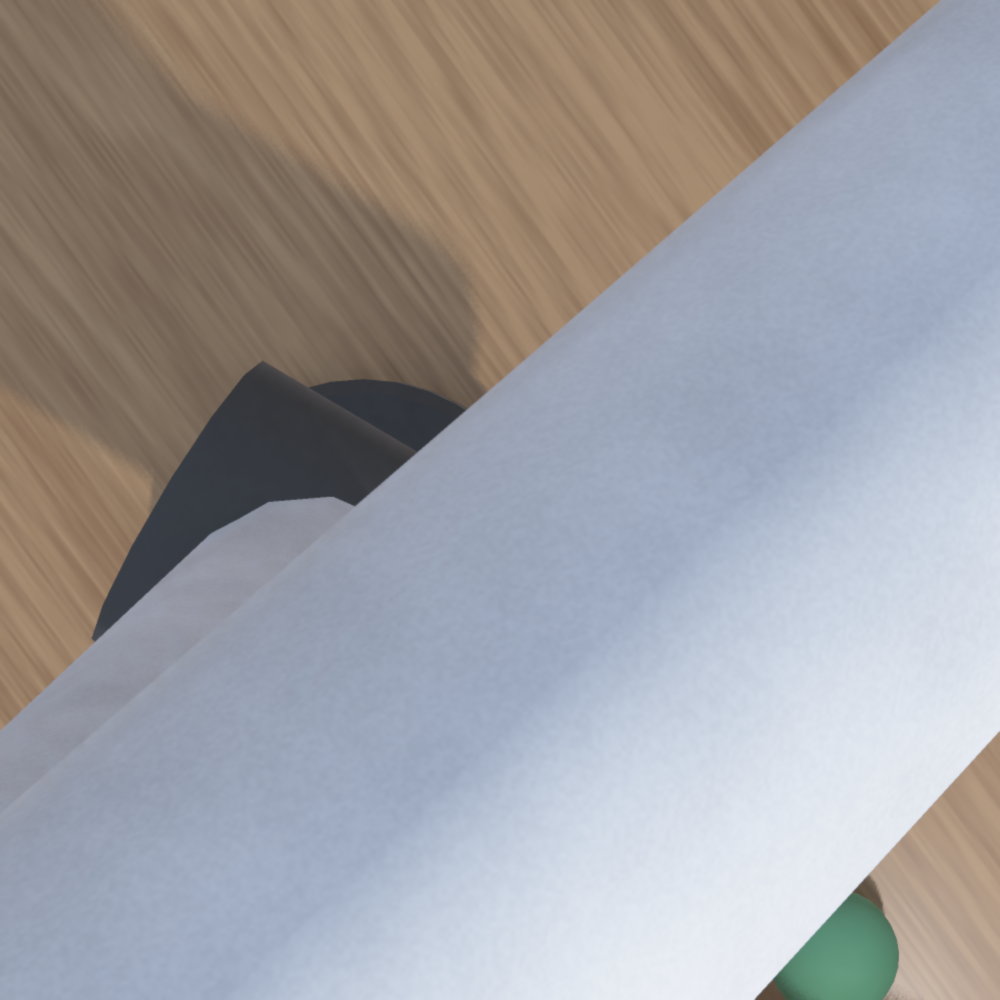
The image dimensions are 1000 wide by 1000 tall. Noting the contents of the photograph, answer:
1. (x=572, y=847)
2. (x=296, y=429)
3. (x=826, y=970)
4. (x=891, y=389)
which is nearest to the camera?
(x=572, y=847)

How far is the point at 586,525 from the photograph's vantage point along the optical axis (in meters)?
0.236

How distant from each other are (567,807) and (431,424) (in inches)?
19.89

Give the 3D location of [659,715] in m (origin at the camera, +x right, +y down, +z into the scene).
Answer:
(0.015, 0.020, 0.228)

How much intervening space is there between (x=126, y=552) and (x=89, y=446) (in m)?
0.035

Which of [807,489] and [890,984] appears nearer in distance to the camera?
[807,489]

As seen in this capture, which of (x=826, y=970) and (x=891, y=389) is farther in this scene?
(x=826, y=970)

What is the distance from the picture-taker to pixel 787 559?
9.33 inches

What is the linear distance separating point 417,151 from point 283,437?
0.573 feet

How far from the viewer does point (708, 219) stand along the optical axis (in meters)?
0.274

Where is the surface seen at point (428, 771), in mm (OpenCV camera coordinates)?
(-7, 25, 220)

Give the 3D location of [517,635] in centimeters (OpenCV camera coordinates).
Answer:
(0.2, 1.3, 22.9)

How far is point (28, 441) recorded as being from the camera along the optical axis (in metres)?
0.763

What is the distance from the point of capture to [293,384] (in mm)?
635

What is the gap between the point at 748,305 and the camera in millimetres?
252

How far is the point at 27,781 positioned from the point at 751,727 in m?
0.197

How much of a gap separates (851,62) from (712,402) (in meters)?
0.529

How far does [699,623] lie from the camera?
23.2 centimetres

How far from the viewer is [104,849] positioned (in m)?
0.219

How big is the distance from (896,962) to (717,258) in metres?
0.511

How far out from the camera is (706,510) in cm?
23.7

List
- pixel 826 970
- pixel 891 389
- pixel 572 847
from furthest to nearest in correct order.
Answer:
pixel 826 970, pixel 891 389, pixel 572 847

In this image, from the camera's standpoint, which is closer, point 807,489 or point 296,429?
point 807,489
